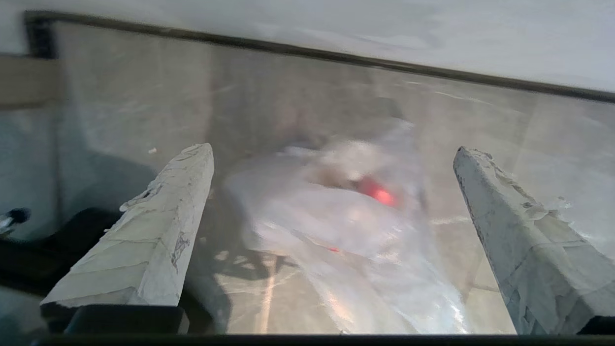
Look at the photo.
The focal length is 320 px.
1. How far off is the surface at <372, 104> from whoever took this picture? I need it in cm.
Close to 53.2 cm.
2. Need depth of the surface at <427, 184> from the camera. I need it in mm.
That's 558 mm.
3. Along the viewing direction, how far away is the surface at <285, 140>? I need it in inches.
I'd estimate 22.0 in.
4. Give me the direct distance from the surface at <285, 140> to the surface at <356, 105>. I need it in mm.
Somewhere around 136 mm.
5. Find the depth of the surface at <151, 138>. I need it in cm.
Approximately 58.0 cm.
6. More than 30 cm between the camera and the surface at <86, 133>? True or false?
True.
